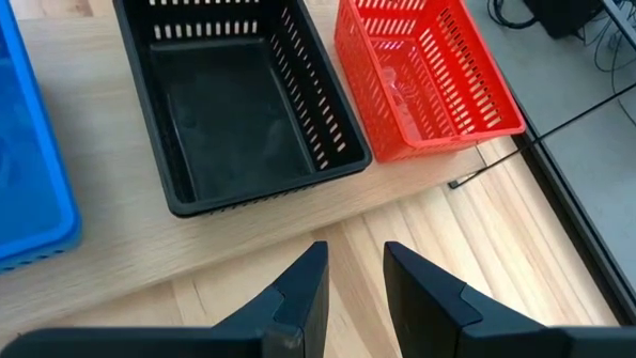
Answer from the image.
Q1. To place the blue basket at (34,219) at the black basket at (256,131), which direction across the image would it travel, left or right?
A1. right

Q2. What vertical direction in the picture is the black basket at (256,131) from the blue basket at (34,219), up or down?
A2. up

